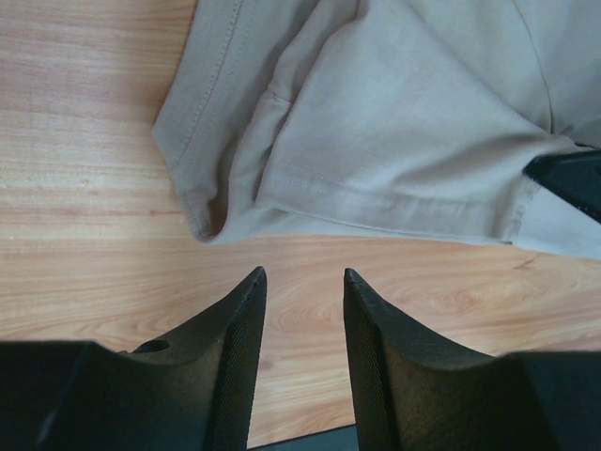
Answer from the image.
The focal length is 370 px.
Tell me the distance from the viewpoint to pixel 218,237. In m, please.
Around 0.179 m.

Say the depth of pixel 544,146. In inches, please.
Around 9.1 in.

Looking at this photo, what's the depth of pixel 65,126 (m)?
Around 0.162 m.

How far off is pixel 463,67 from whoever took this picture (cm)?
Around 19.8 cm.

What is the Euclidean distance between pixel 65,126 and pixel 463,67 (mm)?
Around 201 mm.

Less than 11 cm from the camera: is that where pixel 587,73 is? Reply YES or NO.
NO.

